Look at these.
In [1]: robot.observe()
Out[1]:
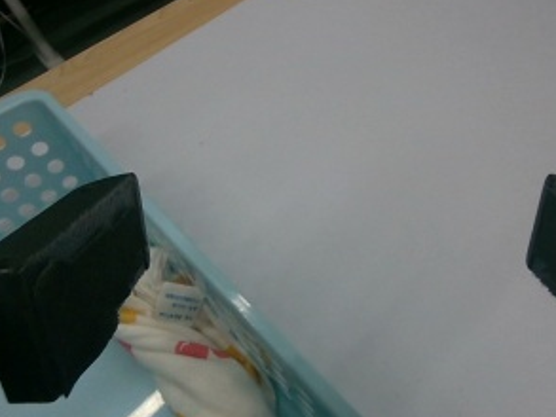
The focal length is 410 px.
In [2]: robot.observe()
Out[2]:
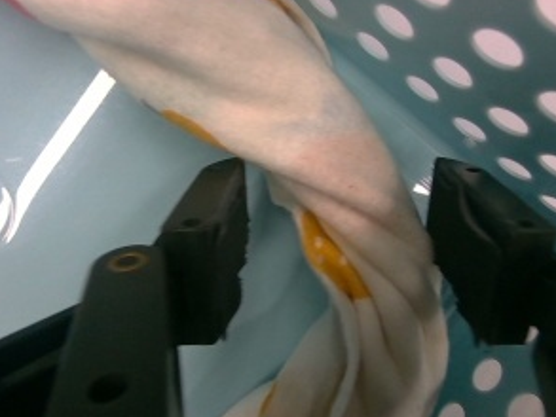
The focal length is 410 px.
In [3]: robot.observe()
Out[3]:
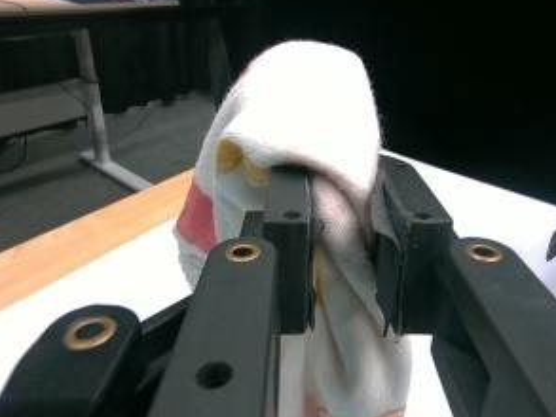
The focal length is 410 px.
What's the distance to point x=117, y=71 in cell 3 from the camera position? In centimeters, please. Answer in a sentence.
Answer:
I'd estimate 233.0 cm.
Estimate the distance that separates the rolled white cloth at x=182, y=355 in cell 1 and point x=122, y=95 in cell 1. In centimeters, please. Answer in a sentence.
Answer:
It's about 26.3 cm.
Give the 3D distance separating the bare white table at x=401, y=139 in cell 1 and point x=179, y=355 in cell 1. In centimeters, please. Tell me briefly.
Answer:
approx 20.7 cm
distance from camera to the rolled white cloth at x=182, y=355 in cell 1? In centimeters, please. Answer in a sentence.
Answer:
I'd estimate 19.5 cm.
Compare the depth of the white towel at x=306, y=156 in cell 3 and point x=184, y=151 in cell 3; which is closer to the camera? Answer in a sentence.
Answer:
The white towel at x=306, y=156 in cell 3 is closer to the camera.
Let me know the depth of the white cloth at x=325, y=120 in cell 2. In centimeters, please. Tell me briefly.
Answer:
Roughly 8.0 cm.
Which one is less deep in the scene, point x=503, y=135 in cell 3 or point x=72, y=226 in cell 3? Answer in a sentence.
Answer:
Point x=72, y=226 in cell 3 is closer to the camera.
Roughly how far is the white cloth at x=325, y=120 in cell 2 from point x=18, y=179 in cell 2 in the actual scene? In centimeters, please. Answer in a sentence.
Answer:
It comes to 9.6 cm.
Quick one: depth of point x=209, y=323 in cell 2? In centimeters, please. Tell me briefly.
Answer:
Depth: 7.7 cm.
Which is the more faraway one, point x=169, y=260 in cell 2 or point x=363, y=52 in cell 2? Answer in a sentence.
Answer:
The farther one is point x=363, y=52 in cell 2.
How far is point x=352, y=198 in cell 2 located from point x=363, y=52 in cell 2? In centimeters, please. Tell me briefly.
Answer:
About 3.9 cm, straight-line.
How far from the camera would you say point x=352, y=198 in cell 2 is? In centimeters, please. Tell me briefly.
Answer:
About 8.2 cm from the camera.
